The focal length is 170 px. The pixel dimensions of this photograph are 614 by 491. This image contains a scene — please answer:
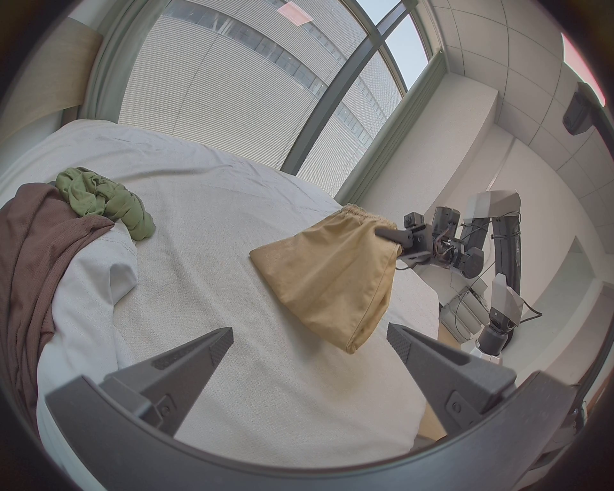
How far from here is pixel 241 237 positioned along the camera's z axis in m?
0.357

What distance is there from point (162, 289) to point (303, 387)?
0.228 metres

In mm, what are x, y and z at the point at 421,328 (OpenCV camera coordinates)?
(383, 277, 454)

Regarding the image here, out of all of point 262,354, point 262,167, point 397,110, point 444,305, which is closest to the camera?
point 262,354

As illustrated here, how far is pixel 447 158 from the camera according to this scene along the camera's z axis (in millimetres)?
1424

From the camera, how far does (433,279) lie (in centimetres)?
208.6

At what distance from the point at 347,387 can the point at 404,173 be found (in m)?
2.218

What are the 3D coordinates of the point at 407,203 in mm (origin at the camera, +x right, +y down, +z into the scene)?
(1206, -511, 1767)

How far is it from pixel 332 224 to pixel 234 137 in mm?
1201

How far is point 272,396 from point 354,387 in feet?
0.445

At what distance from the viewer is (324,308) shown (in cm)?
22.9

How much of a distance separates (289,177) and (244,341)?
1230 mm

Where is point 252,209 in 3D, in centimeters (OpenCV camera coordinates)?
(-16.4, -11.2, 48.3)

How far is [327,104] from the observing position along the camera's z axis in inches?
44.56

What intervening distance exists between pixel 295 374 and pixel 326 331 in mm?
74

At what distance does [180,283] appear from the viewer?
0.198 metres

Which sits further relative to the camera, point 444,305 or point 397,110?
point 444,305

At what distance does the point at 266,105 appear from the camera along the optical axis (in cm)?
98.7

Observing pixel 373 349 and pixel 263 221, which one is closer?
pixel 373 349

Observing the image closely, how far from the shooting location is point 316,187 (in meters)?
1.536

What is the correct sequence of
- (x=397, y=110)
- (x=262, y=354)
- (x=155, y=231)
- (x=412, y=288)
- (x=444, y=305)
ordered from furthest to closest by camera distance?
1. (x=444, y=305)
2. (x=397, y=110)
3. (x=412, y=288)
4. (x=155, y=231)
5. (x=262, y=354)

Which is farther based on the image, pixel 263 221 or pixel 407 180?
pixel 407 180

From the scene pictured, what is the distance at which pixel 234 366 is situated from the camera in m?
0.159
